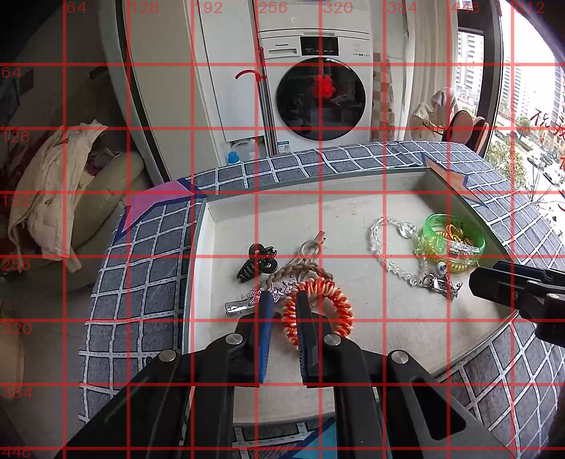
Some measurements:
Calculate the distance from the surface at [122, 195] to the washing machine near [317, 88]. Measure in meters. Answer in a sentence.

I'd say 1.022 metres.

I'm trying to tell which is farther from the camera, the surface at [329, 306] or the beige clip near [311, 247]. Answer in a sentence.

It's the beige clip near [311, 247].

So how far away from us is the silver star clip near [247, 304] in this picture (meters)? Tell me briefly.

Around 0.162 metres.

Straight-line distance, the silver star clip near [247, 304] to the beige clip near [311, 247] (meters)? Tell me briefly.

Roughly 0.079 metres in a straight line.

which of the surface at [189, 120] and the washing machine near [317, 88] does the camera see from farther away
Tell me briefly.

Probably the washing machine near [317, 88].

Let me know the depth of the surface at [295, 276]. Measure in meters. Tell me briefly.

Around 0.179 metres.

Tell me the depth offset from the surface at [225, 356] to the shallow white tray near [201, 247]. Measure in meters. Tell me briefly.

by 0.123 metres

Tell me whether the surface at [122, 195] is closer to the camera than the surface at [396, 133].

yes

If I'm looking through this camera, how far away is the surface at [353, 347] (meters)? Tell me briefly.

Approximately 0.074 metres.

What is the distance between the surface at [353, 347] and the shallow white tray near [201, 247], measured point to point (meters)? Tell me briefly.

Around 0.160 metres, point to point.

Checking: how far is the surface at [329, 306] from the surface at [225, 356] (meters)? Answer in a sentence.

My estimate is 0.107 metres.

